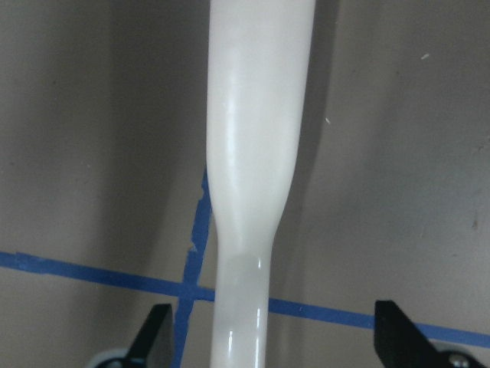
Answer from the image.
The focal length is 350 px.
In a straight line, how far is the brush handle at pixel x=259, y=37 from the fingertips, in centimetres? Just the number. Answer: 11.7
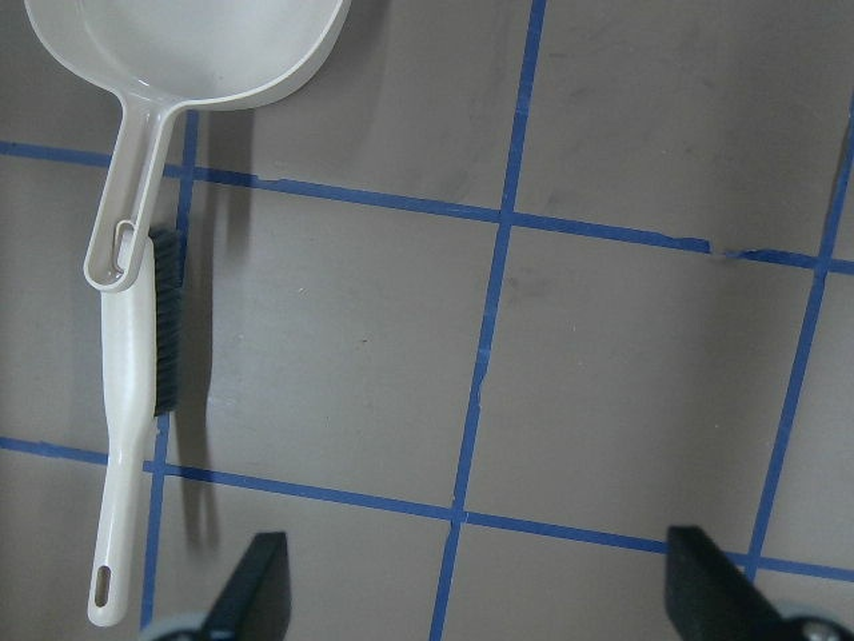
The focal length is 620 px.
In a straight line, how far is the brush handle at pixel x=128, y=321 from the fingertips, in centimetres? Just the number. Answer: 35.6
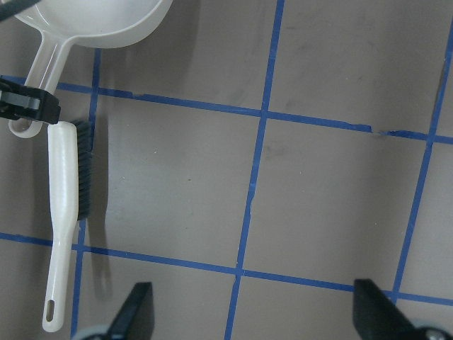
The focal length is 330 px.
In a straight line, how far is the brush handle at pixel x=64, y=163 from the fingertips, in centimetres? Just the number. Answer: 35.8
